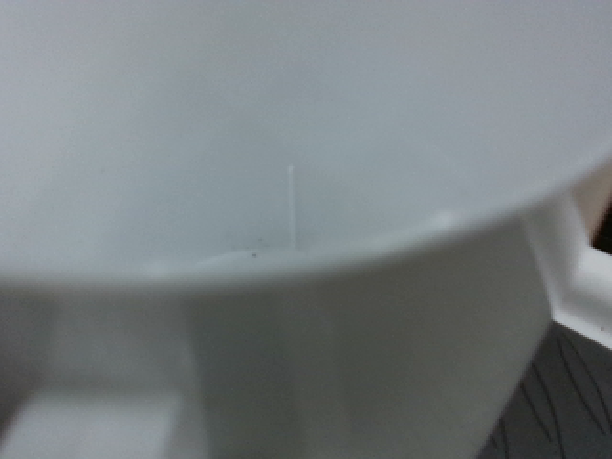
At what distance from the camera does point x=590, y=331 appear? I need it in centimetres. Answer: 12.2 cm
